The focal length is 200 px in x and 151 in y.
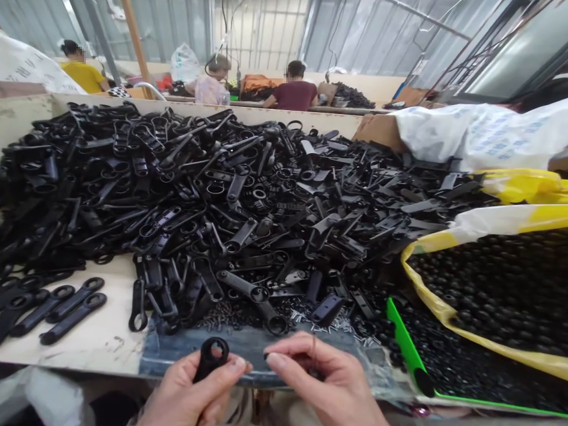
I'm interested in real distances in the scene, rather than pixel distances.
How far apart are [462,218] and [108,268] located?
2.080 feet

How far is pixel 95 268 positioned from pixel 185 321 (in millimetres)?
232

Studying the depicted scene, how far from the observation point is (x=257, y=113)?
486 mm

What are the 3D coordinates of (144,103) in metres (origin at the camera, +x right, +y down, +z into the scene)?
(-0.316, -0.330, 0.404)

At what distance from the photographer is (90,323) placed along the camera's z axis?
241mm

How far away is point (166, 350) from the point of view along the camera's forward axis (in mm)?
243

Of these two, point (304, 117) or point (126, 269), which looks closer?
point (126, 269)

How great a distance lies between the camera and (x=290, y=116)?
49.9 centimetres

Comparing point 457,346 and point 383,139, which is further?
point 383,139

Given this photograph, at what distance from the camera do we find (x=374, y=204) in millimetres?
462

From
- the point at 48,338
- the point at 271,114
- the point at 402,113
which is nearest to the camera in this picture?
the point at 48,338

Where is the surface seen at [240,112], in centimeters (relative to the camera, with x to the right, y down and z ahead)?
(-10.9, -31.7, 47.9)

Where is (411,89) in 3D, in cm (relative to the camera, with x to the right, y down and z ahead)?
(130.0, -176.4, 263.2)

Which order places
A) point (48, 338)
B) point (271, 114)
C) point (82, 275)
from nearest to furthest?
point (48, 338), point (82, 275), point (271, 114)

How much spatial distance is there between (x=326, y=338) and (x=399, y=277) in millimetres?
188

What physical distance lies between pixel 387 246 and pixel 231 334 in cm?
31.4

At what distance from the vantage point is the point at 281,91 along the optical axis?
6.337 ft

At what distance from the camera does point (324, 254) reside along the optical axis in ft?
1.23

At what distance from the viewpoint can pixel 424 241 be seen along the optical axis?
38.9cm

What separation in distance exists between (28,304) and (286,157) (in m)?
0.56

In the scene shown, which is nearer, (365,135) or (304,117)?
(304,117)

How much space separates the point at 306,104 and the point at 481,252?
2.15 metres

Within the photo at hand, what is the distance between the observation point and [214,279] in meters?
0.30
